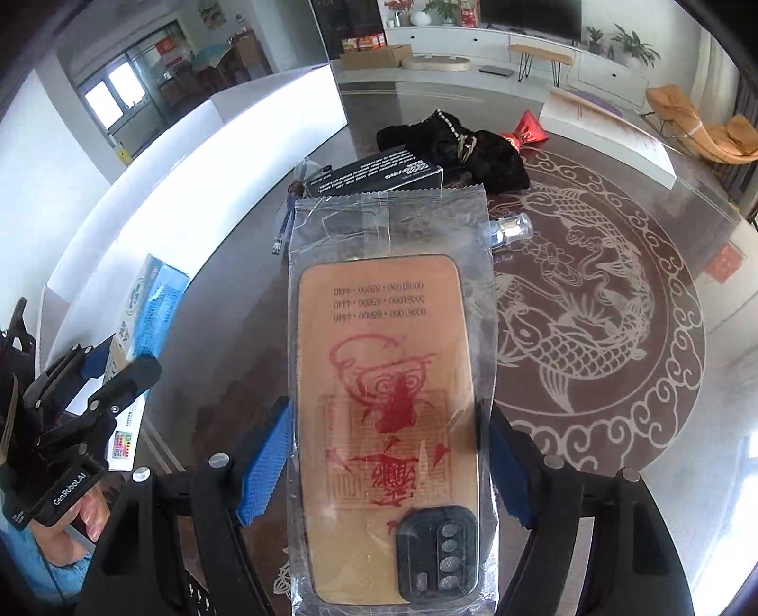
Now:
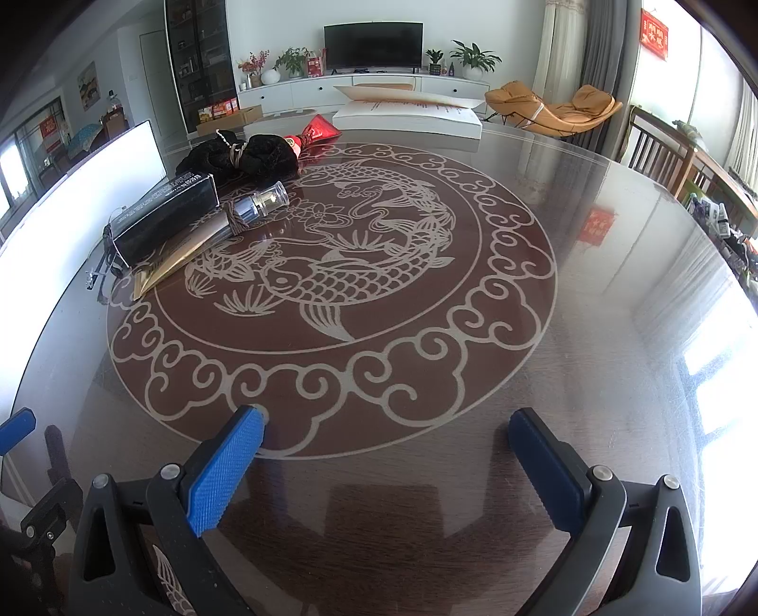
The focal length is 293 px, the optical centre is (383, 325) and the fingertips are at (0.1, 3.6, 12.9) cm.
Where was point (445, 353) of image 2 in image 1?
[622, 439]
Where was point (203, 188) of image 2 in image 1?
[431, 182]
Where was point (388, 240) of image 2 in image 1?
[608, 317]
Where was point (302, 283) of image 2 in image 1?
[542, 342]
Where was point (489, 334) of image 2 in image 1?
[648, 430]
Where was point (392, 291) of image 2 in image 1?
[604, 374]
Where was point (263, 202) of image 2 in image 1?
[508, 230]
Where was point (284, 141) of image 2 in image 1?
[514, 149]
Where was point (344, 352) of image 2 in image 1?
[565, 421]
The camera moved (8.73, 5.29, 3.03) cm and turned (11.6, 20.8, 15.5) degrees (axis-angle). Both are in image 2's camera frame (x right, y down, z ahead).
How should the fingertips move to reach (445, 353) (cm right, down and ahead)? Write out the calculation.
Same point in image 1: (622, 439)
Lens distortion: too large to triangulate
Estimated depth ≈ 13.5 cm
Right of the camera = (x - centre x) * depth / focal length = (445 - 383) * 13.5 / 293 = 2.9 cm
Down from the camera = (y - centre y) * depth / focal length = (353 - 325) * 13.5 / 293 = 1.3 cm
Offset = (right, down, depth) - fingertips = (2.9, 1.3, 13.5) - (0.1, 3.6, 12.9) = (2.8, -2.3, 0.6) cm
Between the fingers? no
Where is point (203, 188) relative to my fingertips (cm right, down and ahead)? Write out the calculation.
Same point in image 1: (431, 182)
Lens distortion: too large to triangulate
Estimated depth ≈ 19.7 cm
Right of the camera ≈ -15.6 cm
Down from the camera ≈ -11.9 cm
Offset = (right, down, depth) - fingertips = (-15.6, -11.9, 19.7) - (0.1, 3.6, 12.9) = (-15.7, -15.5, 6.8) cm
Between the fingers? no
